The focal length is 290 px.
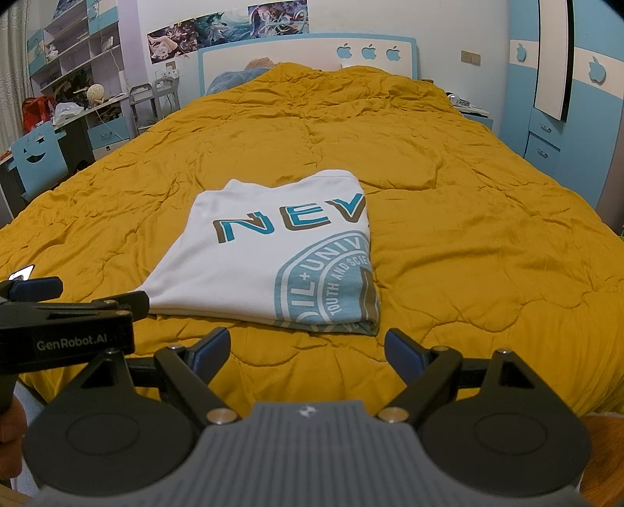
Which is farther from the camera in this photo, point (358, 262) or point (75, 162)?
point (75, 162)

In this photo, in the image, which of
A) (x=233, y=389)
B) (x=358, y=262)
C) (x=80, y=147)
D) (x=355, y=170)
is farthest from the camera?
(x=80, y=147)

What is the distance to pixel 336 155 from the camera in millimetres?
642

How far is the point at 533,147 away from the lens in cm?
146.6

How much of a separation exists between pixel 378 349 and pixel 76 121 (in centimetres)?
261.0

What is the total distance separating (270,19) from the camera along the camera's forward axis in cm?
151.4

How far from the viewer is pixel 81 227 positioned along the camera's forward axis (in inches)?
18.48

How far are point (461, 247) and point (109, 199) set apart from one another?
0.717m

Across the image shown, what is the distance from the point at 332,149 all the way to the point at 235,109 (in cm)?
83.1

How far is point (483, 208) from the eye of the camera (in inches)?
16.19

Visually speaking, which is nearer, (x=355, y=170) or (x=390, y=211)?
(x=390, y=211)

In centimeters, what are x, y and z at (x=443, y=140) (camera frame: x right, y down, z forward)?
(39.8, -35.9, 73.9)

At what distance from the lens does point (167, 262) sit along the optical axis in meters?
0.300

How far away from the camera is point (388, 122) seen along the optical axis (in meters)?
0.905

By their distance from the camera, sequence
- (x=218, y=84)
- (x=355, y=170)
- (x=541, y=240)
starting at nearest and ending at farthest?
1. (x=541, y=240)
2. (x=355, y=170)
3. (x=218, y=84)

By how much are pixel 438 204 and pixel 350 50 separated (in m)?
1.802

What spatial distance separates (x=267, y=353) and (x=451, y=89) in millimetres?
2322

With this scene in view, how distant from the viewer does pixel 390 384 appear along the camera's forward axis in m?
0.203

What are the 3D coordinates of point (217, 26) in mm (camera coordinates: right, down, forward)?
(-660, -1731, 1536)

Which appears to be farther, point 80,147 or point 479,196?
point 80,147

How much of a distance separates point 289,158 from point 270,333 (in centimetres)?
50.1

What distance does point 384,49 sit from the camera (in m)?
1.570

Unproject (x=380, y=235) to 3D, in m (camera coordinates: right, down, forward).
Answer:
(0.093, -0.035, 0.363)
